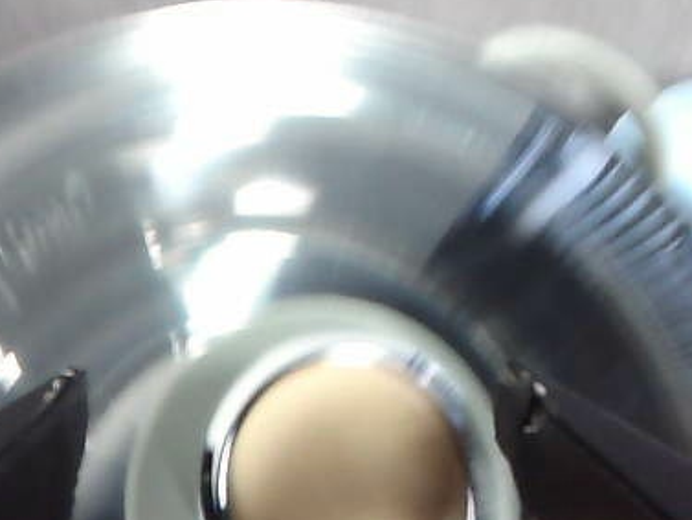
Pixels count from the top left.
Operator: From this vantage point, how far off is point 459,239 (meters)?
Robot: roughly 0.23 m
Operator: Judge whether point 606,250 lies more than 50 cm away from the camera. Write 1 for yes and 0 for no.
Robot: 0
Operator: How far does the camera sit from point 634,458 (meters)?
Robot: roughly 0.10 m
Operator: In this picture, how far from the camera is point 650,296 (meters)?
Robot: roughly 0.23 m
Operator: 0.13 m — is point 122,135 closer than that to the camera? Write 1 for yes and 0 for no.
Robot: 0
